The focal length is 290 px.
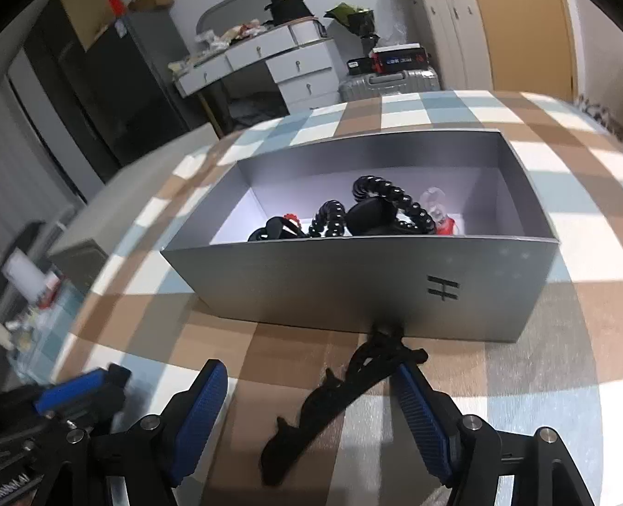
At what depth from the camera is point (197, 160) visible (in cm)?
48.9

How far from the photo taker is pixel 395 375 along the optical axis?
110 millimetres

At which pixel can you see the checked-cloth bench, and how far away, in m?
[536,384], 0.088 m

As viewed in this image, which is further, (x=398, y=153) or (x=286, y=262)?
(x=398, y=153)

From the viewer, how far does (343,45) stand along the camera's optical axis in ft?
4.894

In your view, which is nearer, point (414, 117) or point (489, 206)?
point (489, 206)

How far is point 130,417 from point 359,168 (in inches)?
9.10

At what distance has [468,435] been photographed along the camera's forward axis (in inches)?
2.28

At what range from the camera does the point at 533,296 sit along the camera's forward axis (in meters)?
0.082

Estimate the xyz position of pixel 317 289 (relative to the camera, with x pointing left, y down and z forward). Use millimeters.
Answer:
(-3, 16, 124)

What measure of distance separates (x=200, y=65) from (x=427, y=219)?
183.9cm

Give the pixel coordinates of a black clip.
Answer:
(333, 398)

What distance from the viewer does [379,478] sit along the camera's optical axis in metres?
0.086

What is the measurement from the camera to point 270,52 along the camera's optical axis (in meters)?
1.267

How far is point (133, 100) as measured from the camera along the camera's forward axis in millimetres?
1535

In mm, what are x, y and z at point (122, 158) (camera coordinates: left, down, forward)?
(1621, -875, 1979)

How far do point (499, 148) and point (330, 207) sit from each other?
106 mm

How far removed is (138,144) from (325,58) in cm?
153.2

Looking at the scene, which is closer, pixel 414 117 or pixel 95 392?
pixel 95 392
